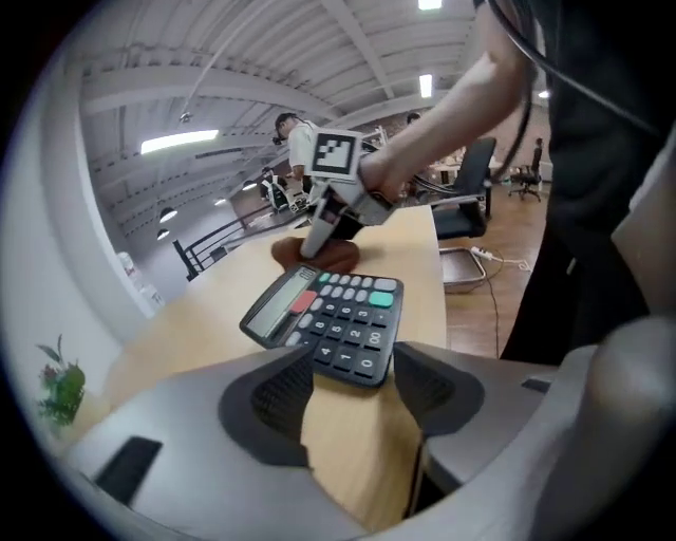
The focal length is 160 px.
Q: Which is nearer in depth, the spot at pixel (326, 286) or the calculator at pixel (329, 318)? Answer in JSON.
A: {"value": "calculator at pixel (329, 318)"}
Q: How far from the camera would you say the spot at pixel (308, 197) is, in inches? Answer in JSON.
A: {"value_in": 44.0}
Q: Which sits in front relative to the camera, the spot at pixel (404, 171) or the spot at pixel (380, 238)? Answer in JSON.
A: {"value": "spot at pixel (404, 171)"}
Q: Quick check: how far is the calculator at pixel (329, 318) from the spot at pixel (224, 283), in inches? Answer in JSON.
A: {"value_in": 17.9}
Q: Any idea how far the spot at pixel (404, 171) is from the spot at pixel (308, 197), in inches? Answer in JSON.
A: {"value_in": 42.2}
